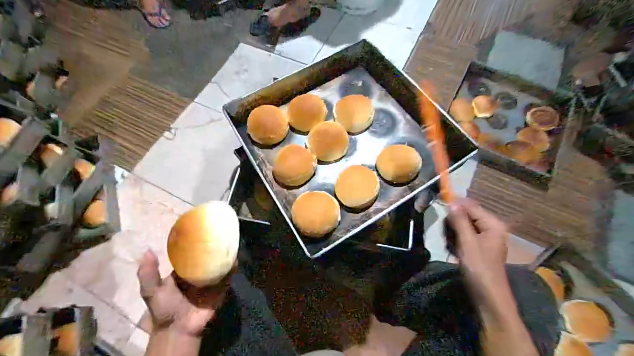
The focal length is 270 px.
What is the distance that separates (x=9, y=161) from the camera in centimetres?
71.9

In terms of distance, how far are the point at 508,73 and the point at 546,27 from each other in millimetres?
215

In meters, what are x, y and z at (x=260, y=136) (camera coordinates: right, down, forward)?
(-0.139, -0.103, 0.660)

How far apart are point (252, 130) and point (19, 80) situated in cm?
111.5

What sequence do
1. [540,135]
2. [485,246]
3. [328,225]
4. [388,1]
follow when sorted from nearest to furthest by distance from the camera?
[485,246] → [328,225] → [540,135] → [388,1]

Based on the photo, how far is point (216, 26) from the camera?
60.26 inches

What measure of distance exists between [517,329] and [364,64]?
2.142ft

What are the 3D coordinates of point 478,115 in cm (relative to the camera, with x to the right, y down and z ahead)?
(65.4, -25.4, 109.5)

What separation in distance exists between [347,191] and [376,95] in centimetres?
29.9

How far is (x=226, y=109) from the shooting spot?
650 millimetres

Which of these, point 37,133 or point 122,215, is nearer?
point 37,133

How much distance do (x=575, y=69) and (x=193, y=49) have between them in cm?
183.1

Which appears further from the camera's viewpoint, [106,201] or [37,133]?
[106,201]

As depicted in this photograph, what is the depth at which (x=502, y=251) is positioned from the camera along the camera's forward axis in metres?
0.34

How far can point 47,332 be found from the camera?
68.8cm

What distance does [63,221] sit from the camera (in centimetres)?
86.2

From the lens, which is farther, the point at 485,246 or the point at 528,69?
the point at 528,69

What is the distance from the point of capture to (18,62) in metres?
1.05

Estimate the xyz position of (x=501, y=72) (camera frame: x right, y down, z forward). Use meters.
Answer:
(0.837, -0.481, 1.227)

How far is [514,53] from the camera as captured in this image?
1.20 meters

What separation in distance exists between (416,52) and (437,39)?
0.18m

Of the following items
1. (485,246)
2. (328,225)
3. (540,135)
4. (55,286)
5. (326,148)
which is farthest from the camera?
(540,135)

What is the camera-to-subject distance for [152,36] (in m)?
1.53
